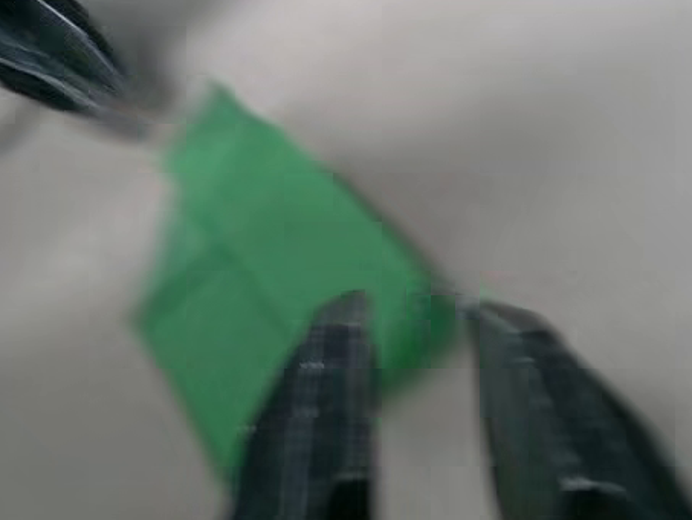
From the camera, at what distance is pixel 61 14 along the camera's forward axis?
0.208 metres

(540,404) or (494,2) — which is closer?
(540,404)

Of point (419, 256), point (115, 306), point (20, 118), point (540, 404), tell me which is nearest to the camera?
point (540, 404)

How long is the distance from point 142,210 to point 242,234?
0.148 feet

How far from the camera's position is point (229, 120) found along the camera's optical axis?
8.13 inches

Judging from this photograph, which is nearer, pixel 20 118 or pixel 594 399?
pixel 594 399

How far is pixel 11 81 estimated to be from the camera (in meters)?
0.221

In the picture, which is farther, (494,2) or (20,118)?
(20,118)

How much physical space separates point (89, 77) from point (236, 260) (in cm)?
8.9

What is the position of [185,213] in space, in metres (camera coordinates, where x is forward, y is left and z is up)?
(0.196, 0.052, 0.015)

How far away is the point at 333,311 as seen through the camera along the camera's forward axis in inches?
3.47

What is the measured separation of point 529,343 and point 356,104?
130 mm

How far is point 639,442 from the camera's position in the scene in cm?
6.4

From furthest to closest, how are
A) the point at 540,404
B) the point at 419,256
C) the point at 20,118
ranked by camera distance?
1. the point at 20,118
2. the point at 419,256
3. the point at 540,404

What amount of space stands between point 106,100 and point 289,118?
66 millimetres

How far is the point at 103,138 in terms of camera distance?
0.230 metres

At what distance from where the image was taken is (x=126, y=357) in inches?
7.05

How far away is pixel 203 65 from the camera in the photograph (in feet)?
0.747

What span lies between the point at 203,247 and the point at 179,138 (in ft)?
0.166

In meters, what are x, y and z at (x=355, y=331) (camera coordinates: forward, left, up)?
(0.081, -0.001, -0.009)

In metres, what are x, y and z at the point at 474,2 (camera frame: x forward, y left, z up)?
(0.196, -0.043, 0.087)

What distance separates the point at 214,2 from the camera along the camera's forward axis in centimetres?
24.5

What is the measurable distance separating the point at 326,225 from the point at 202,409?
0.059m
